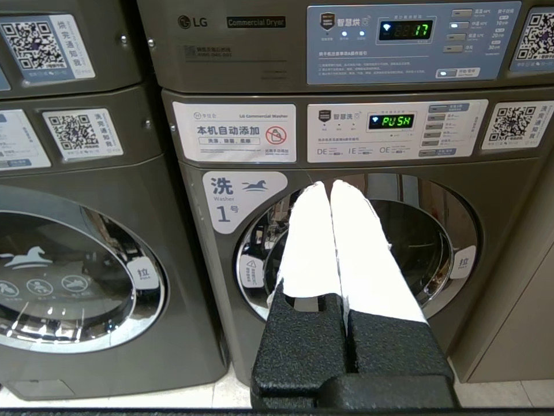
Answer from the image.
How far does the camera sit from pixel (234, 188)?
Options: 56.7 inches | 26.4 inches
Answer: 26.4 inches
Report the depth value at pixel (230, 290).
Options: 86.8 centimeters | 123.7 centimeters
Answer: 86.8 centimeters
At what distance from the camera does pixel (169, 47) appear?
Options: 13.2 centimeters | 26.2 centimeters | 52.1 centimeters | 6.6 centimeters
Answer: 52.1 centimeters
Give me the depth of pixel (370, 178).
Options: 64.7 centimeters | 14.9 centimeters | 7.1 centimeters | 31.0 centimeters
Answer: 64.7 centimeters
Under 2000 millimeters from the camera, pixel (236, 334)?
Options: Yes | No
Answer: Yes
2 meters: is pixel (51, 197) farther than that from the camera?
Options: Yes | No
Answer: No
